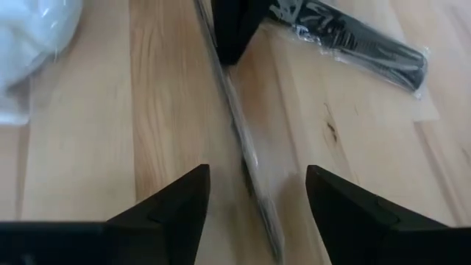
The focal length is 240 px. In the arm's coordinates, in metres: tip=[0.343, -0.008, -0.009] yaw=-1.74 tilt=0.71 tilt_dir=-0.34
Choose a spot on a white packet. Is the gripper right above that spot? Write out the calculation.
White packet: pixel (33, 29)
Going straight down, the gripper lands at: (255, 176)
Offset right in the image ≈ -0.102 m
Offset up in the image ≈ 0.058 m
Image right, in the arm's axes = (cos(yaw), sin(yaw)) = (cos(-1.74), sin(-1.74)) = (-0.168, -0.986)
Image up, in the arm's axes = (-sin(yaw), cos(yaw)) = (0.986, -0.168)
Move = offset right * image right + offset up * image up = -0.102 * (-0.168, -0.986) + 0.058 * (0.986, -0.168) = (0.074, 0.091) m
Goal = tip + move = (0.343, -0.008) + (0.074, 0.091) = (0.417, 0.083) m
Length of the move = sqrt(0.074^2 + 0.091^2) = 0.117 m
Lined up (within 0.02 m)? 0.117 >= 0.02, so no
